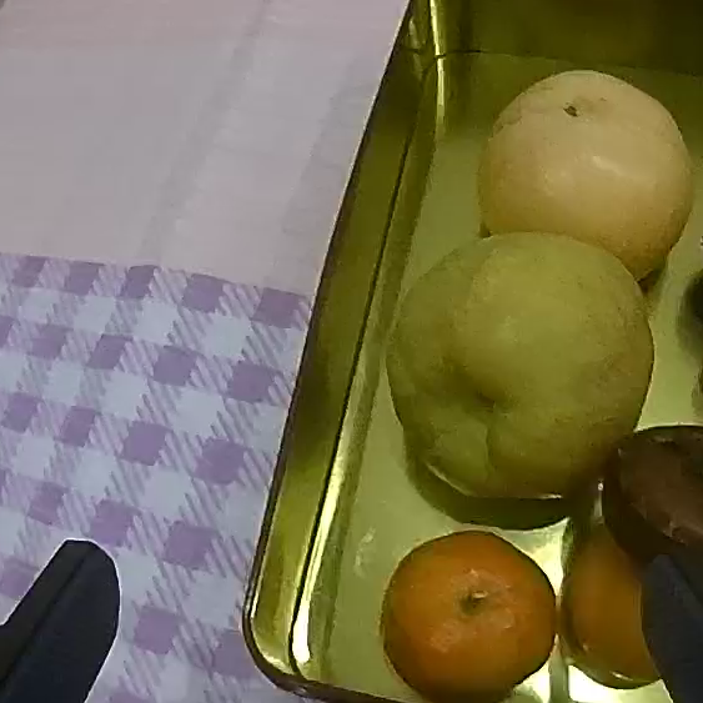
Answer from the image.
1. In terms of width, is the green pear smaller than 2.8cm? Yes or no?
no
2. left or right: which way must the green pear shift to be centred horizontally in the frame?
left
